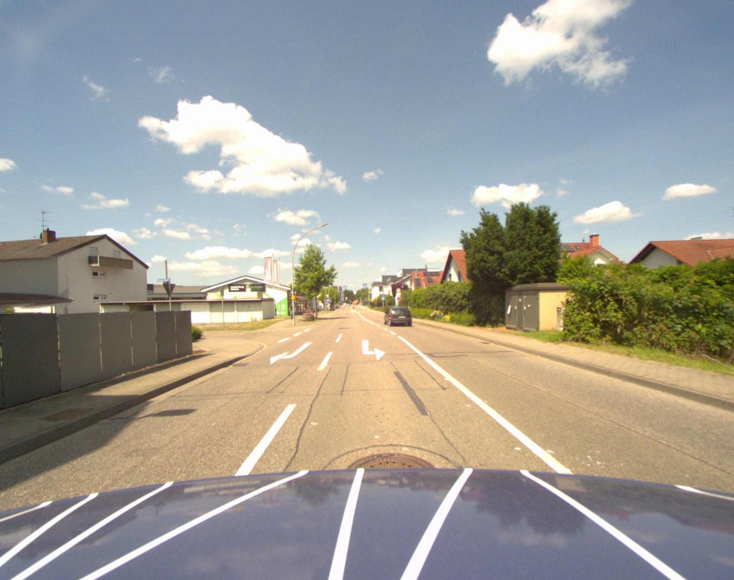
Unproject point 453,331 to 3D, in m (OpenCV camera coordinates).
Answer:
(4.81, 2.31, 17.73)

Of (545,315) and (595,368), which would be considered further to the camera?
(545,315)

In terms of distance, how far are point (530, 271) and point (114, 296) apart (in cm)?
4509

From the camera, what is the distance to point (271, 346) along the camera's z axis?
13763 millimetres

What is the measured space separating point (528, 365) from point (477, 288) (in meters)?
10.9

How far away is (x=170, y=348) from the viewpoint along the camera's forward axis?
893 cm

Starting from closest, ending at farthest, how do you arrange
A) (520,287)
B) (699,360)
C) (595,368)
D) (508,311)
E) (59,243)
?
1. (595,368)
2. (699,360)
3. (520,287)
4. (508,311)
5. (59,243)

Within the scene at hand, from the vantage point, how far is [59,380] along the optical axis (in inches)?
219

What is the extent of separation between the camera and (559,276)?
15613mm

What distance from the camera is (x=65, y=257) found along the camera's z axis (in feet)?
110

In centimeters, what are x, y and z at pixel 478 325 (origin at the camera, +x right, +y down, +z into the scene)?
(673, 218, 1923)

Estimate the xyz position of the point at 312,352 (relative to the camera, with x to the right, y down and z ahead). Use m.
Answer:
(-2.02, 2.34, 11.75)

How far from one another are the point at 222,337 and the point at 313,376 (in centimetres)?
1291

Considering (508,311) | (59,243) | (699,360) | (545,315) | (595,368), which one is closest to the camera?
(595,368)

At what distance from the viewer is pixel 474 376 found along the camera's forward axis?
728 cm

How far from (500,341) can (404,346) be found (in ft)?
12.8

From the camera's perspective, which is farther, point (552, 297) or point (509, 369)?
point (552, 297)

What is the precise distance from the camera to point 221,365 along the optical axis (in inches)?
355

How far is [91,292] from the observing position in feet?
118

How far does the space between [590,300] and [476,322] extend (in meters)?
9.27

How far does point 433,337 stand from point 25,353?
13.9 m

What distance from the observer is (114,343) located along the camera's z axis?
6908 mm

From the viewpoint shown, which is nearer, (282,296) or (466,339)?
(466,339)
